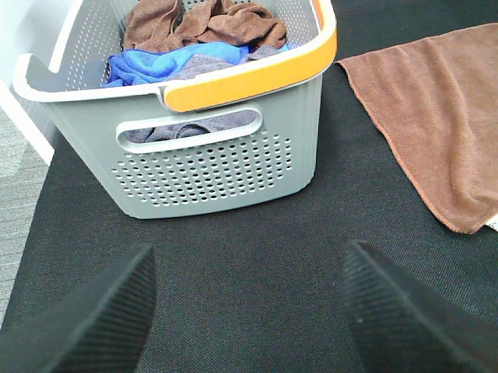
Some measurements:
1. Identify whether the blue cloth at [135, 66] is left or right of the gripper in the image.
Left
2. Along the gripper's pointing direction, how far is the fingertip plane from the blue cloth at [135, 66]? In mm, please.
404 millimeters
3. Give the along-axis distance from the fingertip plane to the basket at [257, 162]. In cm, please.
25.4 centimeters
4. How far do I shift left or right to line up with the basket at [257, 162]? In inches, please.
Right by 0.5 inches
